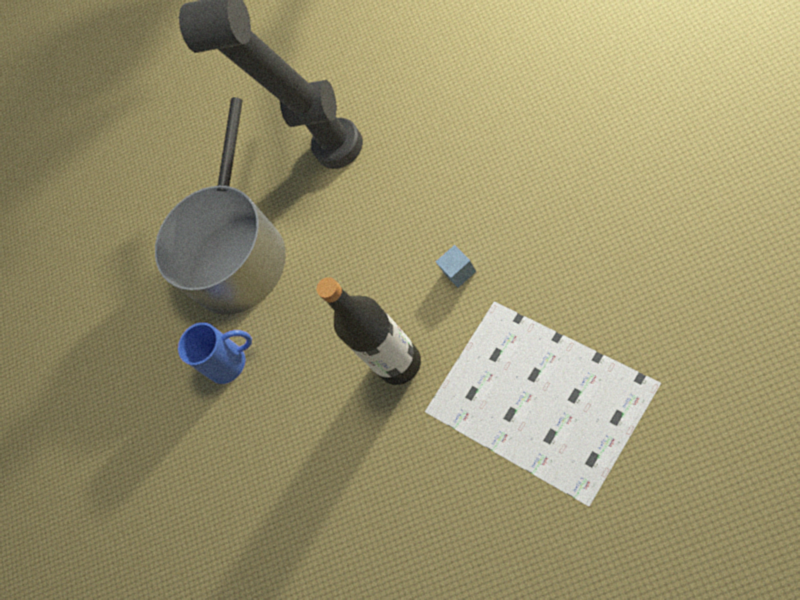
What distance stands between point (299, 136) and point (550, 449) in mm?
785

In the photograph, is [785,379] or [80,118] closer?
[785,379]

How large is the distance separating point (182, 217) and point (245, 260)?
0.647 ft

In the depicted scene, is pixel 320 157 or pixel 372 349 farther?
pixel 320 157

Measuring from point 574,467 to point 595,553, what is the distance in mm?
127

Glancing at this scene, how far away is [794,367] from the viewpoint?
1403 millimetres

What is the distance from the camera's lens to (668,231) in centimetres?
155.0

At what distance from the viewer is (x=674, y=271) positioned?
1.52 metres

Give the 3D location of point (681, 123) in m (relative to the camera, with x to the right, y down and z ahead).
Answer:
(0.459, -0.288, 1.619)

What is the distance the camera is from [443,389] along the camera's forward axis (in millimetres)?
1568

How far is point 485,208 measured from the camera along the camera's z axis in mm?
1677

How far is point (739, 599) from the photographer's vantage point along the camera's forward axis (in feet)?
4.29

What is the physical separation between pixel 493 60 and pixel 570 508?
825 mm

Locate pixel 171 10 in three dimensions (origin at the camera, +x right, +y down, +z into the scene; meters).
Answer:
(-0.492, -0.623, 2.138)

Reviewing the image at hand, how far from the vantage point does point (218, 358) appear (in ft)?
5.38

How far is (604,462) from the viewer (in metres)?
1.44

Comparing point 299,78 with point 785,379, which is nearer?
point 785,379
